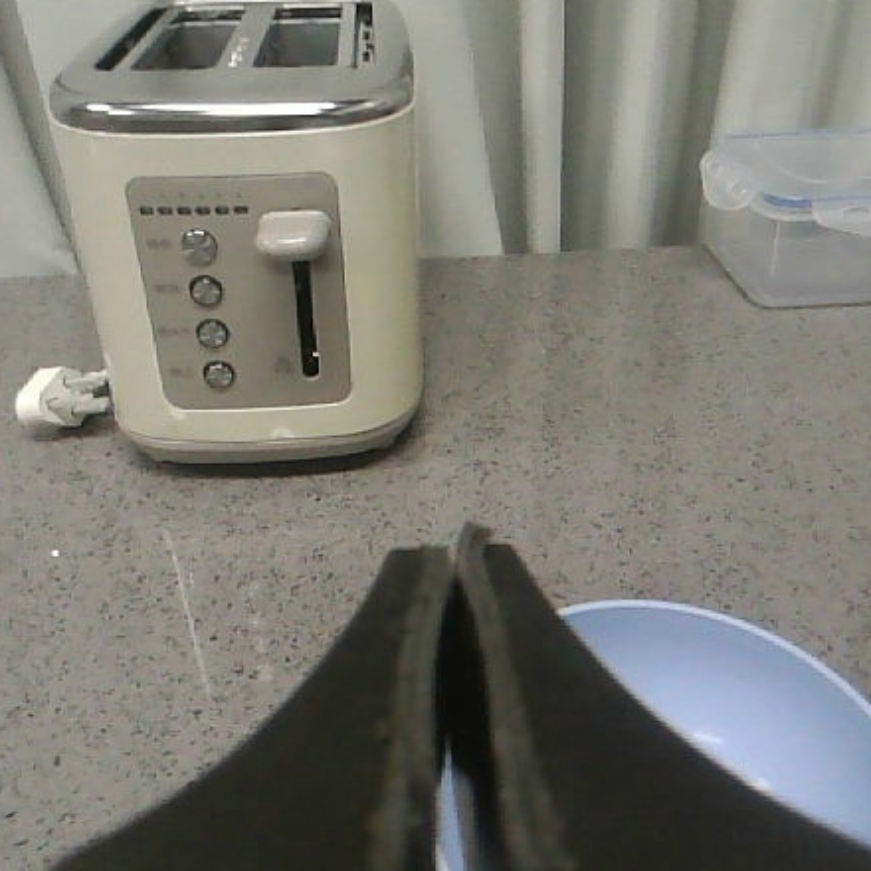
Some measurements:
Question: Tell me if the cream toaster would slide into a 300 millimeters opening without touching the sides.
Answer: yes

